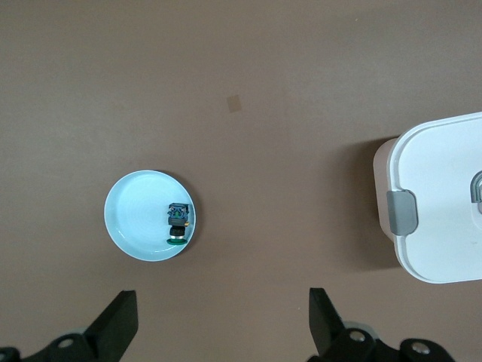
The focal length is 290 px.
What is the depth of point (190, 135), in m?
0.569
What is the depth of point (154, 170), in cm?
58.2
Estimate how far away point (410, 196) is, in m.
0.404
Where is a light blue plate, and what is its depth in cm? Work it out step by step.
Position in the image: (138, 201)
Edges: (149, 170), (149, 260)
Size in pixels = 260 - 170 = 90 px
Physical size ~ 18.3 cm
Depth = focal length * physical size / size in pixels = 290 * 18.3 / 90 = 59.0 cm
